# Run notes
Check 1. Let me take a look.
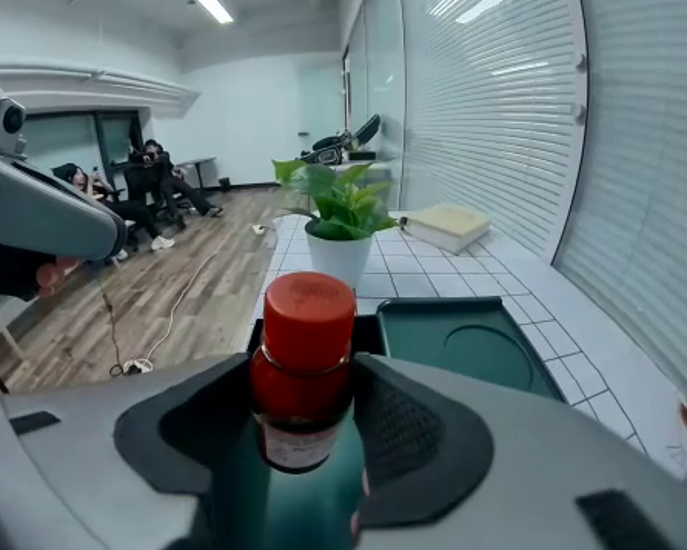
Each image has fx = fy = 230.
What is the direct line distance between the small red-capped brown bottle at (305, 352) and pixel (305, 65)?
4.71 meters
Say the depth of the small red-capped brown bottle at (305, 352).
0.08 meters
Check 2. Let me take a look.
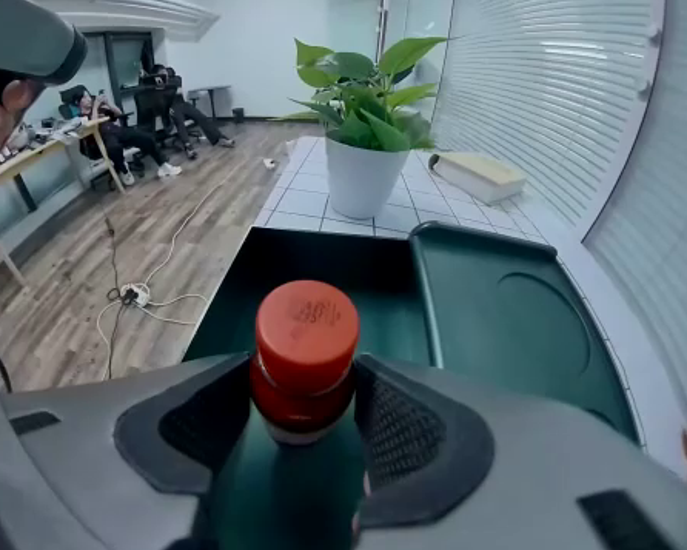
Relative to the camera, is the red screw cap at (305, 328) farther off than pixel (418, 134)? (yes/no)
No
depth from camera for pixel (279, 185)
0.35 meters
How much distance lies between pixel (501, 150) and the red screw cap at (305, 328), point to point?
0.90 meters
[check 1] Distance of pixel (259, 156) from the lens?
3.83 meters
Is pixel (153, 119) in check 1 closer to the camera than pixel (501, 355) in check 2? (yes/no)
No
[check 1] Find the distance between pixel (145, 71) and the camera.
1.92 meters
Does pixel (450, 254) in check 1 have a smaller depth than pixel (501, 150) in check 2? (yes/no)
Yes
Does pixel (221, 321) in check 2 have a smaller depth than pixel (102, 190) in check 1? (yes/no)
Yes
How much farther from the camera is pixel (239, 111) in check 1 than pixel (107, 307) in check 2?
2.46 meters
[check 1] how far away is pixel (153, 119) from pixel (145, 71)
0.84 meters
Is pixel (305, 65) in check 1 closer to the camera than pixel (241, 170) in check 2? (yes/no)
No
